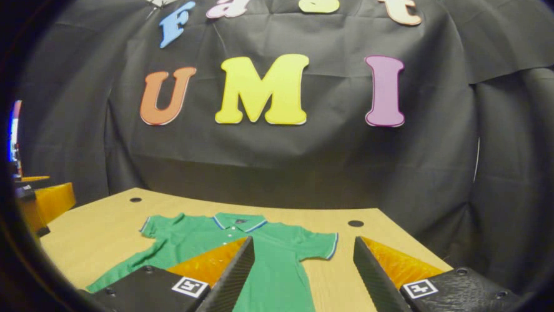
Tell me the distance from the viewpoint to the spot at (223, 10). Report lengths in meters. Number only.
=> 0.744
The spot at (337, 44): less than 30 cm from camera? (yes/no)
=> No.
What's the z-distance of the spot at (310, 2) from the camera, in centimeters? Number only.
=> 67.8
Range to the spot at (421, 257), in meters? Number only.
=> 0.328
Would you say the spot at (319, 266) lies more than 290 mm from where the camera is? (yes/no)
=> Yes.
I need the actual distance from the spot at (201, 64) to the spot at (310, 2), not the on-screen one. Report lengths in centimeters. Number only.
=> 62.1
